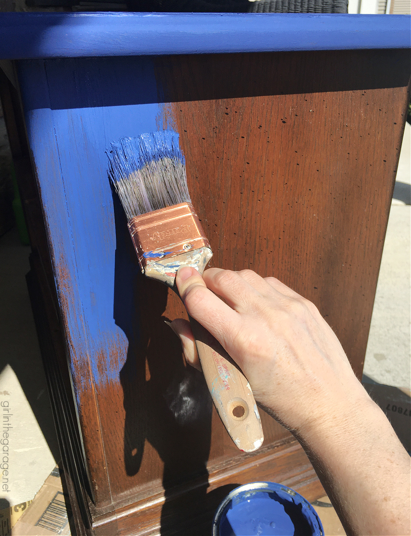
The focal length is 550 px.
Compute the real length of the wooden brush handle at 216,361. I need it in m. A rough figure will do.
approximately 0.13 m
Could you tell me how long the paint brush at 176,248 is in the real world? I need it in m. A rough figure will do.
approximately 0.22 m
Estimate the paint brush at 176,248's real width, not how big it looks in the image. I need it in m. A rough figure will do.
approximately 0.04 m
